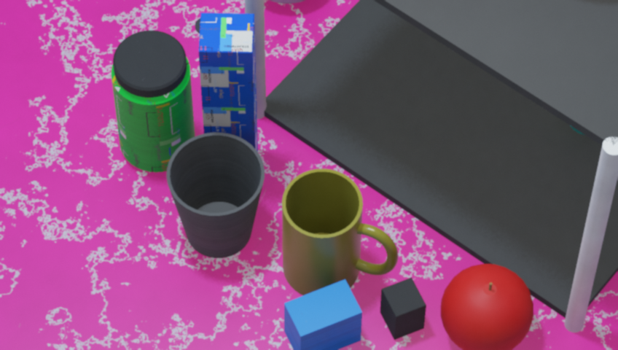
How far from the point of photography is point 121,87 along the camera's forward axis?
199.0cm

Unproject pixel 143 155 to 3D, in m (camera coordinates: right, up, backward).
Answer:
(-0.150, 0.018, -2.058)

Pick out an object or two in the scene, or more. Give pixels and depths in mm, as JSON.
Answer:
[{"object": "jar", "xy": [151, 98], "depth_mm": 1983}, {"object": "cup", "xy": [216, 187], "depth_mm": 2050}]

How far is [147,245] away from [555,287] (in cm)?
36.9

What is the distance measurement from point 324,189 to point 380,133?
0.14 meters

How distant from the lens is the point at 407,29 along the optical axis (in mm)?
2162

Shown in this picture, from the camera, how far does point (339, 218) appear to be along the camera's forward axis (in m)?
2.02

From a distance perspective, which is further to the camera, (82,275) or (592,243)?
(82,275)

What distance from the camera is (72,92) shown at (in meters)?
2.13

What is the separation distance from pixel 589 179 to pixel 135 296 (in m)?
0.43

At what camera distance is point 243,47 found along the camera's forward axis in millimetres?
1900

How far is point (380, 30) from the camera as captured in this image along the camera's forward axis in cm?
216.1

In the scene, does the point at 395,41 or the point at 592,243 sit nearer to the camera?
the point at 592,243

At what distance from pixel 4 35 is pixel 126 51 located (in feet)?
0.73

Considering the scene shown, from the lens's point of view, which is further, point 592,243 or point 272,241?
point 272,241

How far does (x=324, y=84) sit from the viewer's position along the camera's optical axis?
6.982 feet

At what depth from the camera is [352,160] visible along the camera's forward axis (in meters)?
2.08

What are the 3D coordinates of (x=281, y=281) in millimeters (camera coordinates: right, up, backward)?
(-25, -96, -2027)
